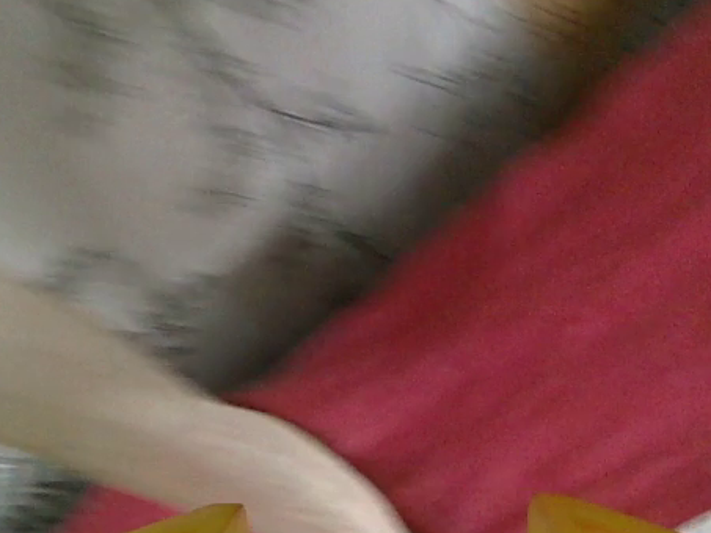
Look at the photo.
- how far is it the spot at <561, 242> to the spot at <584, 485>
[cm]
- Approx. 9.5 cm
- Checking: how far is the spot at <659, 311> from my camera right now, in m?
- Approx. 0.147 m
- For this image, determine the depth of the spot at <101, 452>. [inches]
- Approx. 4.4 in
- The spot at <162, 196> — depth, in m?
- Approx. 0.099 m
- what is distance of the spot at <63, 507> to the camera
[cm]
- Approx. 13.2 cm
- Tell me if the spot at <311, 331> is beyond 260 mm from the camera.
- Nope
